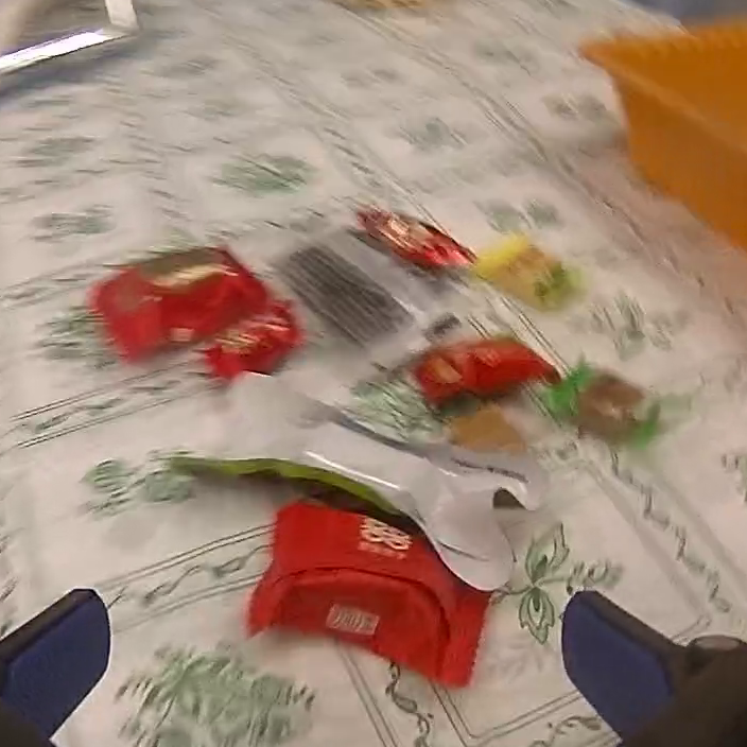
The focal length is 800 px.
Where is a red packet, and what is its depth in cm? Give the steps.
Position in the image: (368, 603)
Edge pixels: (267, 562), (485, 623)
Apparent size = sqrt((485 - 267)^2 + (623 - 562)^2) = 226 px
True size: about 6.3 cm
Distance from the camera = focal length * true size / apparent size = 800 * 6.3 / 226 = 22.3 cm
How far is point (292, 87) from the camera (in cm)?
47.5
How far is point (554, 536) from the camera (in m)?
0.243
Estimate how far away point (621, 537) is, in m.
0.240
